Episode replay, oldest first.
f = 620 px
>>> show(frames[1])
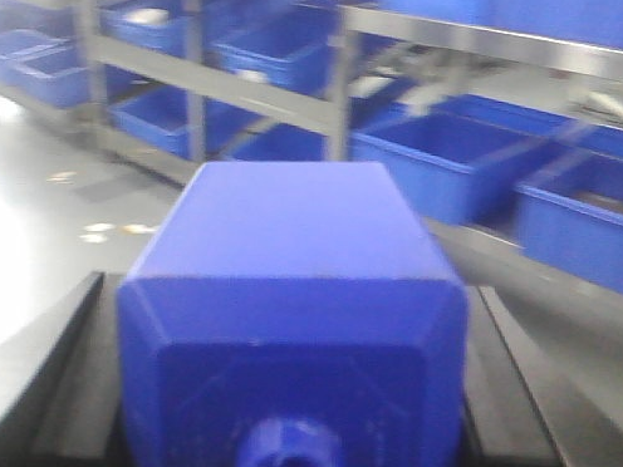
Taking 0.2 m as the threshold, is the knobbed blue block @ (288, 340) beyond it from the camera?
no
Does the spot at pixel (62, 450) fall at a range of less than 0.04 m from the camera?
no
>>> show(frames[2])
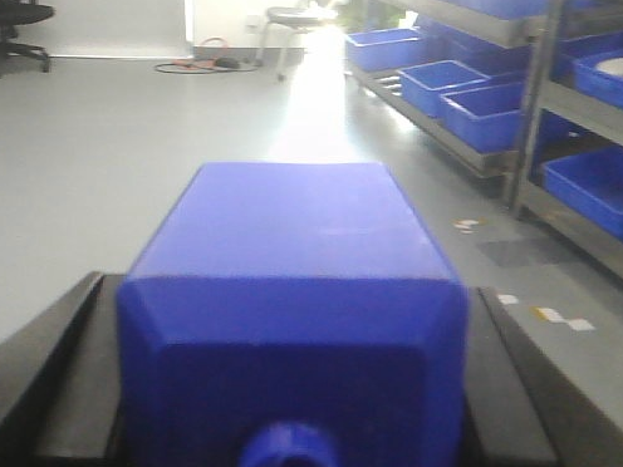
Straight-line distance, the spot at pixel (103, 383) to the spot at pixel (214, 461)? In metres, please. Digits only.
0.02
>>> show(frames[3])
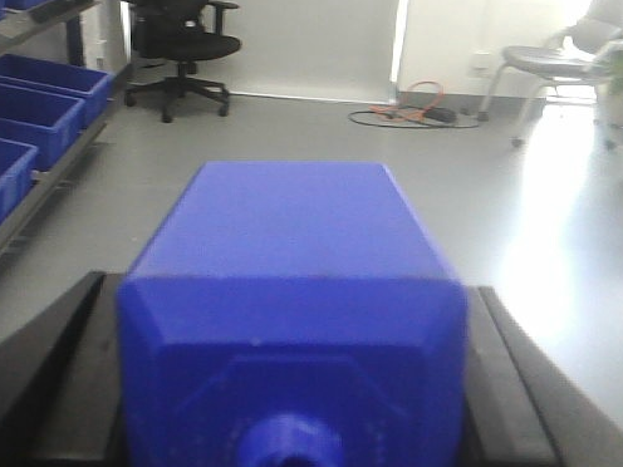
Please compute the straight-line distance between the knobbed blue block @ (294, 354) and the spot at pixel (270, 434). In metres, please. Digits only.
0.01
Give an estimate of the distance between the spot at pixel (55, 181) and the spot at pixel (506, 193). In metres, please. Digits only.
1.77
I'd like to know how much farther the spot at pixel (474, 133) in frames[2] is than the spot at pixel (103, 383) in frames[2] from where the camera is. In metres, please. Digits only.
2.43
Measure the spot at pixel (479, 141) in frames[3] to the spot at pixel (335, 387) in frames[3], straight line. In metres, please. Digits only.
3.26
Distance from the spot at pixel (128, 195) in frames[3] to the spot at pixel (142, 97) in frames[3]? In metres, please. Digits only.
1.35
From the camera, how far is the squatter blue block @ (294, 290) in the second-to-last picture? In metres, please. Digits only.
0.08
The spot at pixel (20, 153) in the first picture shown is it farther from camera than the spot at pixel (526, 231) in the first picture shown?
yes
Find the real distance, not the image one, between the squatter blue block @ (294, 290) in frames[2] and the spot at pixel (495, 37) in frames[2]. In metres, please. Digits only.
2.53
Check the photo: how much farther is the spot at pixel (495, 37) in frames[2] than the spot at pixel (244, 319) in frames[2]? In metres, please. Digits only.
2.31
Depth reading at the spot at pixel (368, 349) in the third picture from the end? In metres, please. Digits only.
0.07
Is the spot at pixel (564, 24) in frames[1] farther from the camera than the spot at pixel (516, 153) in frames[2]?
no
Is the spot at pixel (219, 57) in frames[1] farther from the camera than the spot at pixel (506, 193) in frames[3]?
no
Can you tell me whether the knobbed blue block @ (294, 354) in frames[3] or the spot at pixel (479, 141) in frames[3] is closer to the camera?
knobbed blue block @ (294, 354) in frames[3]
